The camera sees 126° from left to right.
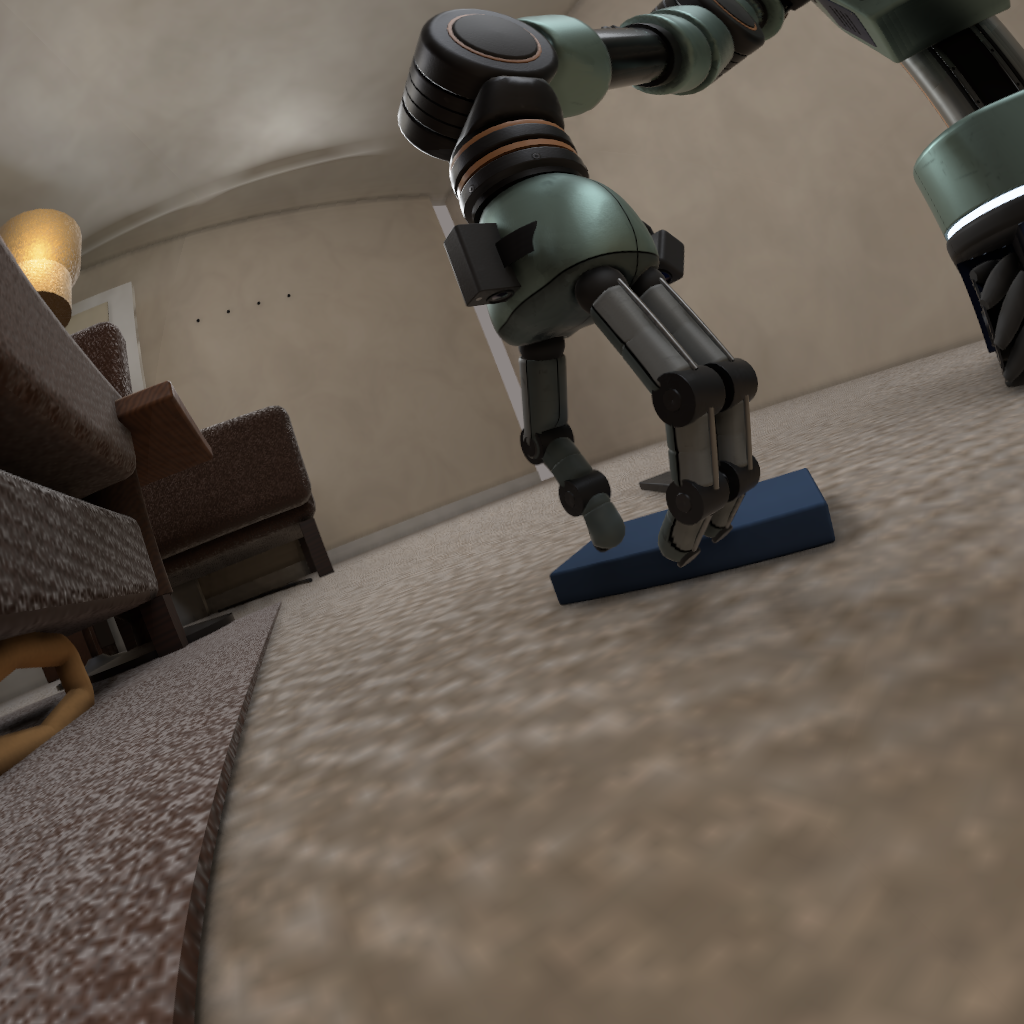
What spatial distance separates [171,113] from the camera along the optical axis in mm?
1349

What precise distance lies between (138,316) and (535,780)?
355.5cm

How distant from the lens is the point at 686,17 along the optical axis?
7.43 inches

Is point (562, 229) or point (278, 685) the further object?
point (278, 685)

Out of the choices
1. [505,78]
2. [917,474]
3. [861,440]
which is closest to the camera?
[505,78]

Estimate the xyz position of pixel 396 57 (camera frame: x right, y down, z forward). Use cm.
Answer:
(-66.7, -262.4, 170.6)

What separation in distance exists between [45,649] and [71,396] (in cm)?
36.6

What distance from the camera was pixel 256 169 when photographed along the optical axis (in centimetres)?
215.8

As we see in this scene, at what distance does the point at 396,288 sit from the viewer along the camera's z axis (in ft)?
10.131

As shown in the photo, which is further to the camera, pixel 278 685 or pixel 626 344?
pixel 278 685

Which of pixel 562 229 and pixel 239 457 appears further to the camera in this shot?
pixel 239 457

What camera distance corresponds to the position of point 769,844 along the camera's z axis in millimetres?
58

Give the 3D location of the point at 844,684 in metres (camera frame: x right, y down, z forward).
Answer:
(0.082, 0.043, 0.089)

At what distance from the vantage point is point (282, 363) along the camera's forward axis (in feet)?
8.780

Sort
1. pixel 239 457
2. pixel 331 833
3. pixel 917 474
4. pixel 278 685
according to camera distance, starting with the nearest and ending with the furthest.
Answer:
pixel 331 833 → pixel 917 474 → pixel 278 685 → pixel 239 457

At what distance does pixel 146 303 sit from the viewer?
88.14 inches

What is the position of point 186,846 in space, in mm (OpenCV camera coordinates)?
(-100, 103, 91)

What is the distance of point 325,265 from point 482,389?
1513mm

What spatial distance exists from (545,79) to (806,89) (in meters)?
2.111

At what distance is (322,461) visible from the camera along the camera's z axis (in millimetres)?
2748

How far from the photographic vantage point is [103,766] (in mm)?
170

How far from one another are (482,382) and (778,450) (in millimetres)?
2999

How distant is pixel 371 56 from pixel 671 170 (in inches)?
71.55
